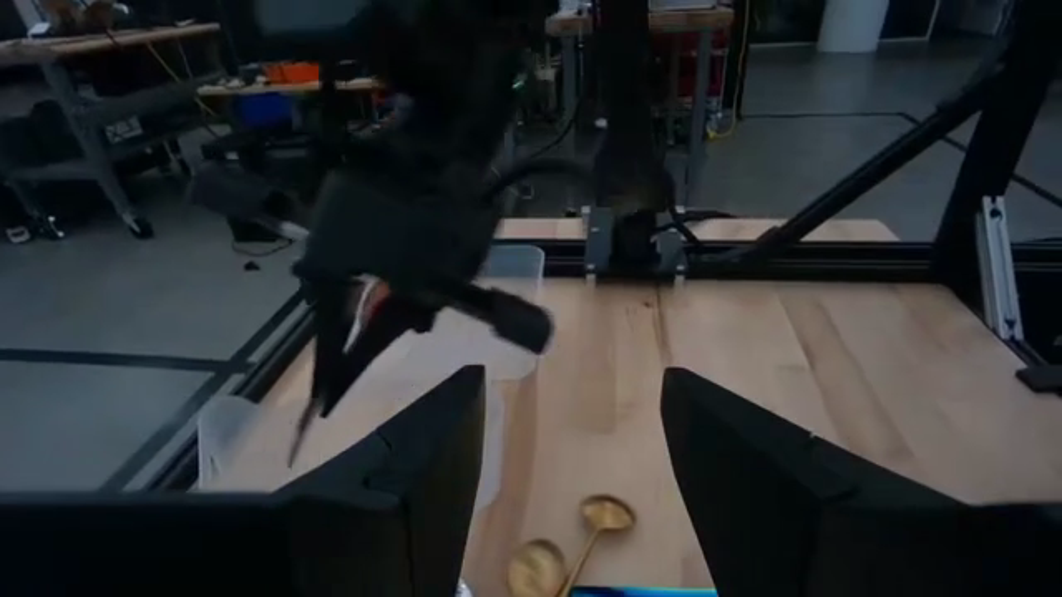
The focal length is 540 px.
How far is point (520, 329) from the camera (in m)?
0.264
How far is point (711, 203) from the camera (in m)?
2.948
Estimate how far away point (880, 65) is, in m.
5.274
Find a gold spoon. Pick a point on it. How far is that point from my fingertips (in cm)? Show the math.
Where the fingertips would meet: at (584, 397), depth ≈ 11.0 cm
Gold spoon: at (536, 566), depth ≈ 34.3 cm
Ahead = object depth − fingertip depth = 34.3 − 11.0 = 23.3 cm
Right of the fingertips ≈ -0.9 cm
Down from the fingertips ≈ 15.0 cm
Total distance = √(ahead² + right² + down²) = √(23.3² + (-0.9)² + 15.0²) = 27.7 cm
